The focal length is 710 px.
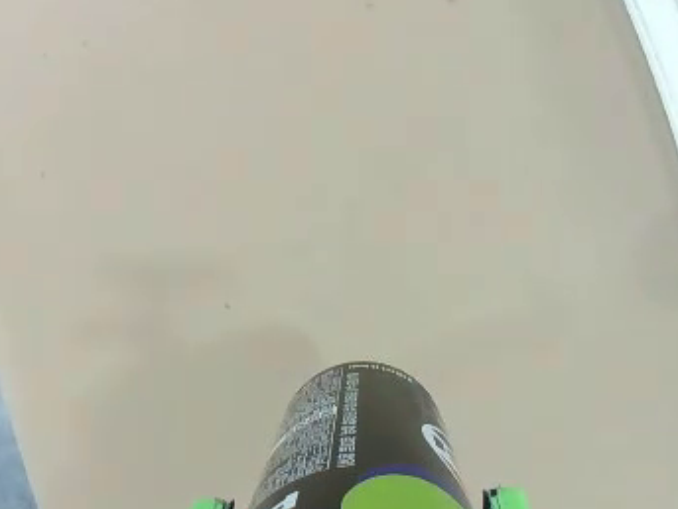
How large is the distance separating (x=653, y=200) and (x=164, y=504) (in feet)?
1.28

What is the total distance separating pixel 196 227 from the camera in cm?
45.5

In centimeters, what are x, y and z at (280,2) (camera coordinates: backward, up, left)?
(-45.7, 16.9, 3.6)

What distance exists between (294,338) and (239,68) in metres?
0.18

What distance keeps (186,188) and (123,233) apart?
0.05 meters

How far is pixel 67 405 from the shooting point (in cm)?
45.4

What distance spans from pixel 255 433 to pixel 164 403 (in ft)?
0.21

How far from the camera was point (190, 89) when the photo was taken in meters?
0.46

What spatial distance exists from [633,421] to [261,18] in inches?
14.38

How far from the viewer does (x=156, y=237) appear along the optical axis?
45.5 centimetres

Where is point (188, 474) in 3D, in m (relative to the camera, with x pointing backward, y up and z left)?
(-0.451, -0.146, 0.100)

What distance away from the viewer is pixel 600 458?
17.56 inches

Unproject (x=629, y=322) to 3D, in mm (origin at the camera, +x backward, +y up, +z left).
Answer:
(-448, -41, -195)

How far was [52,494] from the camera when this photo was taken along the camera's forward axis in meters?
0.45

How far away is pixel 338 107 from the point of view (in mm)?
455

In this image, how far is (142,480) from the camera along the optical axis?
451 mm

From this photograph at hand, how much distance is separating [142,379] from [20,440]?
105 millimetres

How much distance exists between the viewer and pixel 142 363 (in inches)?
17.84
